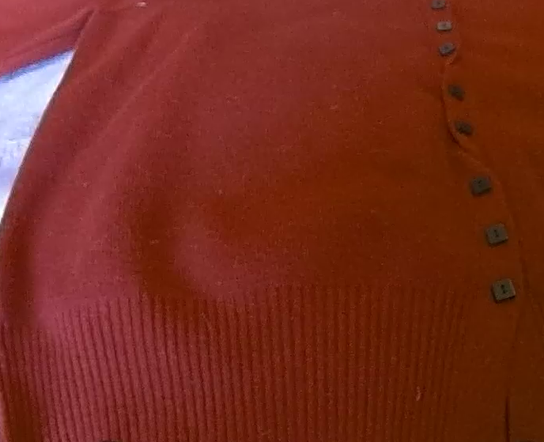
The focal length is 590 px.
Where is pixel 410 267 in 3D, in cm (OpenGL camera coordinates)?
(5.9, -1.9, -24.8)

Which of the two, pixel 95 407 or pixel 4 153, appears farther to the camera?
pixel 4 153

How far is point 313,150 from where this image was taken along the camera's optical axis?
294 mm

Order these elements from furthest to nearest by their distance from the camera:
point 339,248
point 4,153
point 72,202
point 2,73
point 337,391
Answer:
point 2,73, point 4,153, point 72,202, point 339,248, point 337,391

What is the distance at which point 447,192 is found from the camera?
273 mm

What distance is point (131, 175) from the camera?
283 millimetres

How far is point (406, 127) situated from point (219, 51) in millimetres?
124

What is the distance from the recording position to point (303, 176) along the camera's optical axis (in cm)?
28.3

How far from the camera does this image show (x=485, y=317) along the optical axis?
0.233 meters

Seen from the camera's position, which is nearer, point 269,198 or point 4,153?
point 269,198

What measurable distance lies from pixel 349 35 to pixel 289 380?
0.740 ft

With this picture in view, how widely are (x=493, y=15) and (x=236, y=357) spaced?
0.294m

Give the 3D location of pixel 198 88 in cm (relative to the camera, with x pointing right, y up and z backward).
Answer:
(-4.2, 7.5, -32.5)

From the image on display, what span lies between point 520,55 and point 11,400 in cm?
34.2

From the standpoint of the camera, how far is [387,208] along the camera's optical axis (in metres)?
0.268

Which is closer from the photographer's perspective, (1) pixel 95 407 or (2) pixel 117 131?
(1) pixel 95 407

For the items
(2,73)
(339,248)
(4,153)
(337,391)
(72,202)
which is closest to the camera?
(337,391)

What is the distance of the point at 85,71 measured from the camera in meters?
0.356

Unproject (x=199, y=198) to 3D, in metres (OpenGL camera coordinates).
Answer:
(-0.034, 0.011, -0.279)

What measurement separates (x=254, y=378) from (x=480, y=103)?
198 mm

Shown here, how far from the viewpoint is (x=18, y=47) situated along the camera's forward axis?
15.17 inches

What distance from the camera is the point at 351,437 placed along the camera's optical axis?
0.215 meters

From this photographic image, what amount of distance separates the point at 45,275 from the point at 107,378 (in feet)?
0.220
